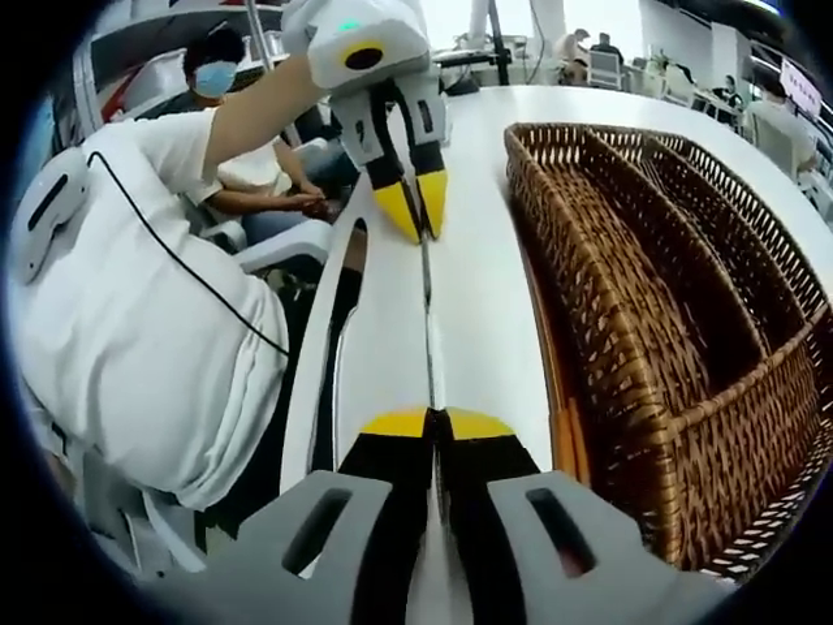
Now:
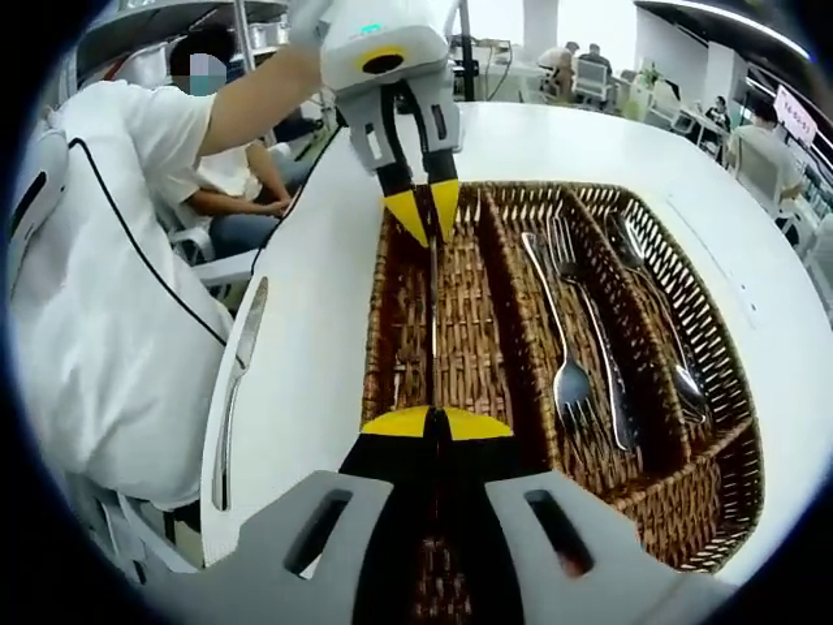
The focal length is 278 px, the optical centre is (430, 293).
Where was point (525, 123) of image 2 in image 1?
[571, 100]
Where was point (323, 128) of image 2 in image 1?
hidden
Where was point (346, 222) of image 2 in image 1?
hidden
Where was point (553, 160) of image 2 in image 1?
hidden
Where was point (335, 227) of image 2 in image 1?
hidden
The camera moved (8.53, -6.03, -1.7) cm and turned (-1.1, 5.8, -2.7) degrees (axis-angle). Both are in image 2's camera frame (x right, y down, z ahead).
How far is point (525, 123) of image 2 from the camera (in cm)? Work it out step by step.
Match in image 1: (571, 100)
Lens distortion: too large to triangulate
Estimated depth ≈ 47.6 cm
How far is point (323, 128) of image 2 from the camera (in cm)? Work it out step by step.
Match in image 1: hidden, so can't triangulate
Estimated depth ≈ 266.7 cm
